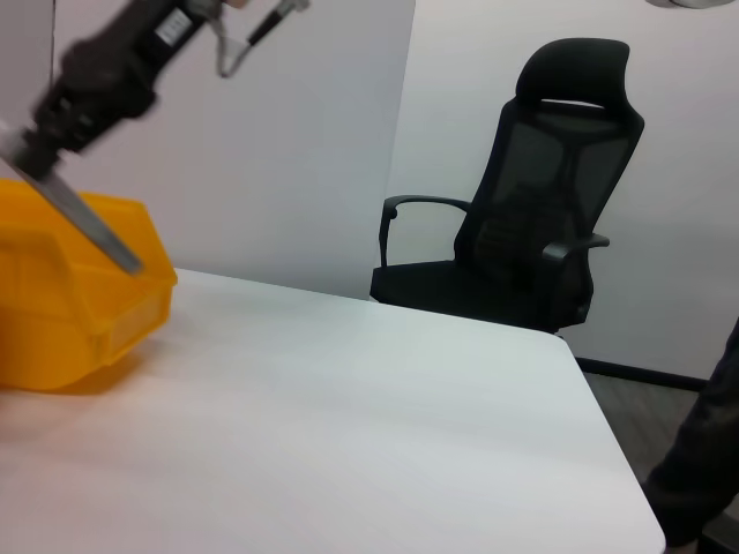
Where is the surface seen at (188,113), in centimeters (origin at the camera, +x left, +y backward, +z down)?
(20.0, -81.9, -19.3)

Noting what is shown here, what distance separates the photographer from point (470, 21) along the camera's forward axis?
2.537m

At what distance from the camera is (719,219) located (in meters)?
2.703

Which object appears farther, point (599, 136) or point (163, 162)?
point (599, 136)

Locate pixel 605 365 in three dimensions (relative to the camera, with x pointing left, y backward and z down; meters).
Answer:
(-1.005, -2.916, 0.352)

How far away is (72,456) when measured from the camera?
1.379ft

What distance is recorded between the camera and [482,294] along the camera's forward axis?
203.8cm

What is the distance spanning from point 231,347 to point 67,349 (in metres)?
0.168

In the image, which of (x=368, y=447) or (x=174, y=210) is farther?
(x=174, y=210)

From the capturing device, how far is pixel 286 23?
791 millimetres

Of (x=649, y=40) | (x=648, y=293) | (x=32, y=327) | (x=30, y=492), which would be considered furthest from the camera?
(x=648, y=293)

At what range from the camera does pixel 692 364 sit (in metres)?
2.898

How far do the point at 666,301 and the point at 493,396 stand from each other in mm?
2479

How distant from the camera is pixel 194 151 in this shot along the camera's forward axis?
0.831 metres

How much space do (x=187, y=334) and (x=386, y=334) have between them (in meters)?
0.198

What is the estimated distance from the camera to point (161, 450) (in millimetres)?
441

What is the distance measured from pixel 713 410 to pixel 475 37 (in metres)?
1.676

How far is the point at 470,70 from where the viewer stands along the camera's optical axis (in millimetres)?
2586

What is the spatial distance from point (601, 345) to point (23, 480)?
2767 mm

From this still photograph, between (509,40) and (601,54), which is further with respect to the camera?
(509,40)

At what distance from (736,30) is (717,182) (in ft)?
1.780

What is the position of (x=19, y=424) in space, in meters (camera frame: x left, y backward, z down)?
(0.215, -0.447, 0.091)

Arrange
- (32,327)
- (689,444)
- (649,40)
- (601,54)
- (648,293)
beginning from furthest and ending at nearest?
(648,293) > (649,40) > (601,54) > (689,444) > (32,327)
